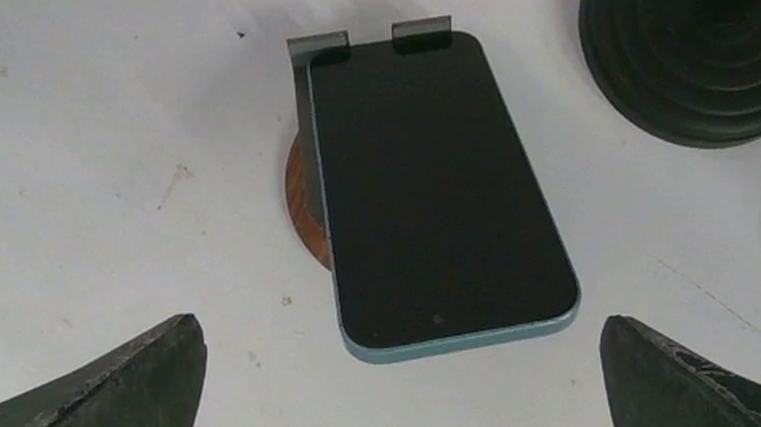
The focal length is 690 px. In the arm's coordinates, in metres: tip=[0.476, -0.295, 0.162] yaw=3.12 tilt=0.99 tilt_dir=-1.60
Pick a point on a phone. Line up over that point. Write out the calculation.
Phone: at (451, 268)
Going straight down, the gripper lands at: (398, 325)
Error right in the image ~ 0.016 m
Error up in the image ~ 0.016 m
Image right, in the arm's axes = (cos(yaw), sin(yaw)) = (cos(3.12), sin(3.12)) = (-1.000, 0.022)
Image up, in the arm's axes = (-sin(yaw), cos(yaw)) = (-0.022, -1.000)
Move = error right * image right + error up * image up = 0.016 * (-1.000, 0.022) + 0.016 * (-0.022, -1.000) = (-0.016, -0.016) m
Goal = tip + move = (0.476, -0.295) + (-0.016, -0.016) = (0.460, -0.311) m
Length of the move = sqrt((-0.016)**2 + (-0.016)**2) = 0.023 m
Lined up before moving (within 0.02 m)? 0.023 >= 0.02, so no
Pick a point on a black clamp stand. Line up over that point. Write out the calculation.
Black clamp stand: at (712, 7)
Going straight down, the gripper lands at: (398, 325)
Error right in the image ~ 0.132 m
Error up in the image ~ 0.132 m
Image right, in the arm's axes = (cos(yaw), sin(yaw)) = (cos(3.12), sin(3.12)) = (-1.000, 0.022)
Image up, in the arm's axes = (-sin(yaw), cos(yaw)) = (-0.022, -1.000)
Move = error right * image right + error up * image up = 0.132 * (-1.000, 0.022) + 0.132 * (-0.022, -1.000) = (-0.135, -0.129) m
Goal = tip + move = (0.476, -0.295) + (-0.135, -0.129) = (0.341, -0.424) m
Length of the move = sqrt((-0.135)**2 + (-0.129)**2) = 0.187 m
Lined up before moving (within 0.02 m)? 0.187 >= 0.02, so no
